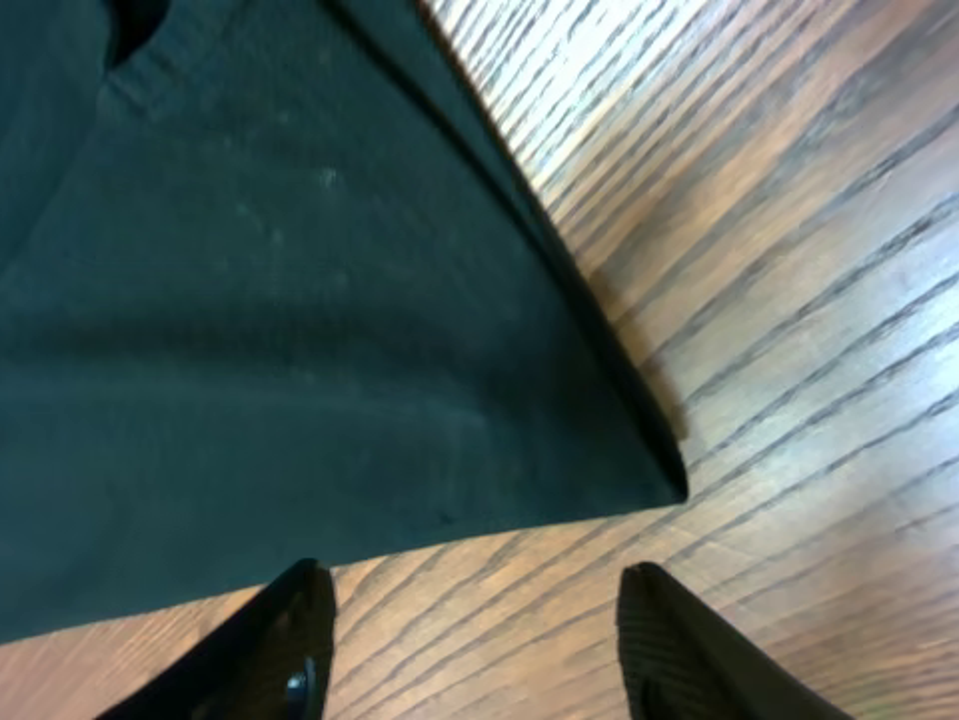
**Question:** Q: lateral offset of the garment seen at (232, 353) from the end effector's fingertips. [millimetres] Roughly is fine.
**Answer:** Close to 63 mm to the left.

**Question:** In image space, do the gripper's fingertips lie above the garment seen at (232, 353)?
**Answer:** No.

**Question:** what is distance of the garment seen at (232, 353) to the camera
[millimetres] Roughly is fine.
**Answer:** Roughly 168 mm.

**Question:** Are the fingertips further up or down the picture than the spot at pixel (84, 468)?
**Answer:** The fingertips are further down in the picture.

